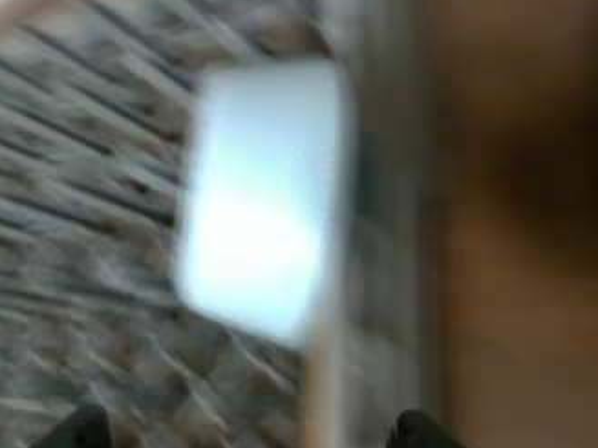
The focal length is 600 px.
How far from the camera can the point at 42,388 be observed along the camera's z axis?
35.7 cm

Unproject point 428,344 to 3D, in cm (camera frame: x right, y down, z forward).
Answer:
(5.7, 5.4, 27.1)

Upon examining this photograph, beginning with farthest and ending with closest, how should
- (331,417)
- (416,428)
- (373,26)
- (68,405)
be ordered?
(68,405) > (373,26) > (331,417) > (416,428)

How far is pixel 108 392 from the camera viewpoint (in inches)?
13.14

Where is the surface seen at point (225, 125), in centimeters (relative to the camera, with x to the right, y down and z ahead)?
(-2.5, -3.3, 19.9)

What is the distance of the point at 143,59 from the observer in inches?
15.11

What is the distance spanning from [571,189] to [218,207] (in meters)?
0.16

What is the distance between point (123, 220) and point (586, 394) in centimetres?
26.1

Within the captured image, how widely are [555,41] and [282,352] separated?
7.60 inches

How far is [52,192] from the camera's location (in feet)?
1.28

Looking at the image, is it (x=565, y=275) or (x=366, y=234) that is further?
(x=565, y=275)

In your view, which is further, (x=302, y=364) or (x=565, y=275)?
(x=302, y=364)

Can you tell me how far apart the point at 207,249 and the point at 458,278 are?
130 millimetres

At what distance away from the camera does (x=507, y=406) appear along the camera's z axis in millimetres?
254

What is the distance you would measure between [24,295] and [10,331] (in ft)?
0.09

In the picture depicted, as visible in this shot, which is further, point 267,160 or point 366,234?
point 366,234

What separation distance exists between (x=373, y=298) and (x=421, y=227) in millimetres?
57

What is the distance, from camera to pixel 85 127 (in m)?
0.39

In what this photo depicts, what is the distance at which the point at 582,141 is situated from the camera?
0.27 meters

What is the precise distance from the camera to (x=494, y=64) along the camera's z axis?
0.29m

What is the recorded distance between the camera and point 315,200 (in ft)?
0.63

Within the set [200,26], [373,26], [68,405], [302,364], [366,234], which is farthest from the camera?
[200,26]

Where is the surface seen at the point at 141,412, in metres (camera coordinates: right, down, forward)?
(-0.087, 0.104, 0.320)
